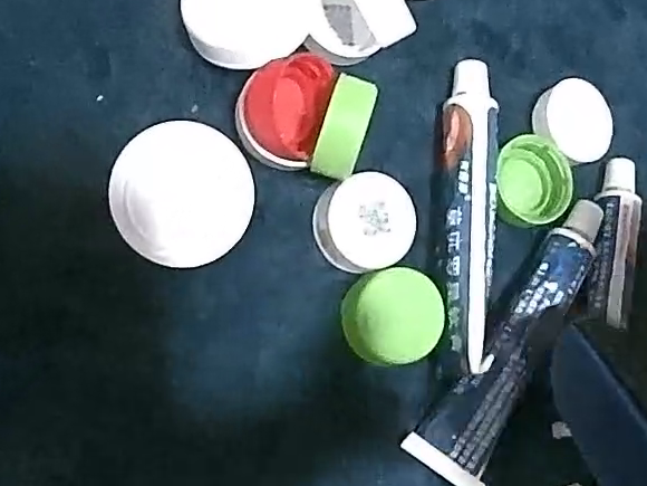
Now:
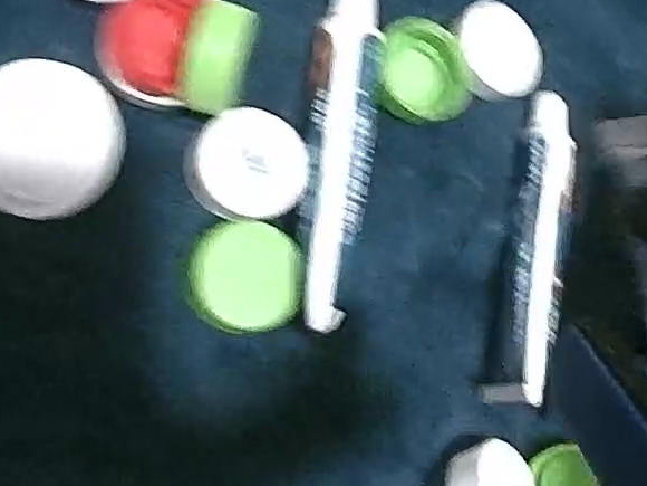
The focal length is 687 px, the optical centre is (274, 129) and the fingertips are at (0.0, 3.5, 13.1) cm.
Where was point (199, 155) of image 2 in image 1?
[328, 215]
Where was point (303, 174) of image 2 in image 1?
[414, 232]
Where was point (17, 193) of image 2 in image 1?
[162, 244]
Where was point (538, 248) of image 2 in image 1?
[609, 298]
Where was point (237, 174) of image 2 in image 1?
[359, 231]
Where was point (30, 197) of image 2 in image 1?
[174, 247]
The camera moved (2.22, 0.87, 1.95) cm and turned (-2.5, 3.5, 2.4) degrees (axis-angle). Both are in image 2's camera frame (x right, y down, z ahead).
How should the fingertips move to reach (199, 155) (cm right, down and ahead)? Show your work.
In image 1: (328, 215)
Lens distortion: small
Without the rotation = (328, 215) rotated by (2.5, -3.5, -2.4) degrees = (289, 183)
Shift in x = 289 − 199 = 90 px
Pixels from centre = 289 − 274 = 15 px
Depth = (focal length × move right − pixels from centre × move ahead) / shift = (687 × 2.22 − 15 × 1.95) / 90 = (1525.14 − 29.25) / 90 = 1495.89 / 90 = 16.6 cm
Right of the camera = (x − centre x) × depth / focal length = (199 − 274) × 16.6 / 687 = -1.8 cm
Down from the camera = (y − centre y) × depth / focal length = (155 − 129) × 16.6 / 687 = 0.6 cm
Offset = (right, down, depth) − fingertips = (-1.8, 0.6, 16.6) − (0.0, 3.5, 13.1) = (-1.8, -2.9, 3.5) cm
Is that point where the fingertips would close? no
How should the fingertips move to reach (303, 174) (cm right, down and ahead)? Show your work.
In image 1: (414, 232)
Lens distortion: small
Without the rotation = (414, 232) rotated by (2.5, -3.5, -2.4) degrees = (374, 196)
Shift in x = 374 − 303 = 71 px
Pixels from centre = 374 − 274 = 100 px
Depth = (focal length × move right − pixels from centre × move ahead) / shift = (687 × 2.22 − 100 × 1.95) / 71 = (1525.14 − 195) / 71 = 1330.14 / 71 = 18.7 cm
Right of the camera = (x − centre x) × depth / focal length = (303 − 274) × 18.7 / 687 = 0.8 cm
Down from the camera = (y − centre y) × depth / focal length = (174 − 129) × 18.7 / 687 = 1.2 cm
Offset = (right, down, depth) − fingertips = (0.8, 1.2, 18.7) − (0.0, 3.5, 13.1) = (0.8, -2.3, 5.6) cm
Is that point where the fingertips would close? no
